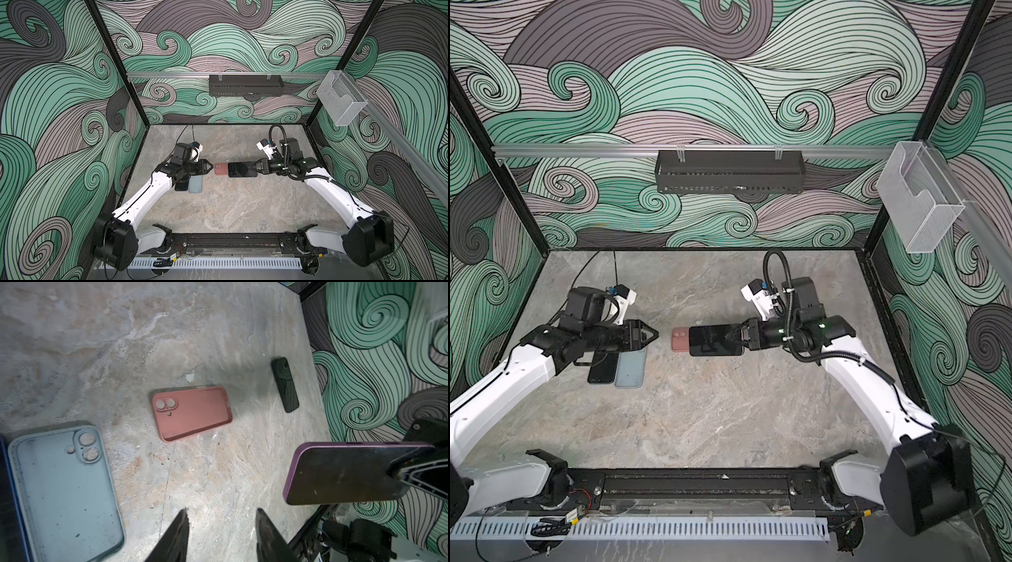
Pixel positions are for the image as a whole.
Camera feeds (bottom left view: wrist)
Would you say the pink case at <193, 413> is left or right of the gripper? left
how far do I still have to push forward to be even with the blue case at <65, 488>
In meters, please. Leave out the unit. 0.07
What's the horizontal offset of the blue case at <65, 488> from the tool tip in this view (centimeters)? left: 17
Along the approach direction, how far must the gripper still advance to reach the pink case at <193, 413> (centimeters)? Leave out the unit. 20
